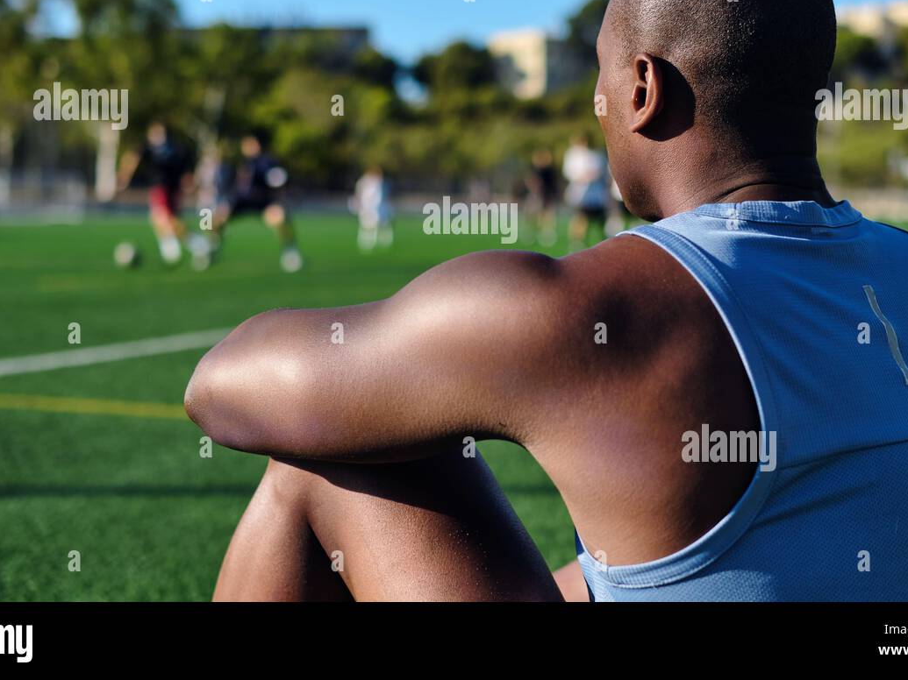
Does the point at (252, 561) appear deeper in the image than the blue tank top? Answer yes or no. -> Yes.
What's the depth to the point at (907, 386)? Tell me briefly. -> 1.71 metres from the camera.
The blue tank top at (851, 419) is how far from the point at (252, 561)? Answer in a sentence. -> My estimate is 0.78 metres.
Compute the depth of the point at (883, 520) in camera coordinates. Answer in a sentence. -> The camera is 1.68 metres from the point at (883, 520).
Is the point at (771, 293) more than 0.9 metres from where the picture was taken? Answer yes or no. -> Yes.
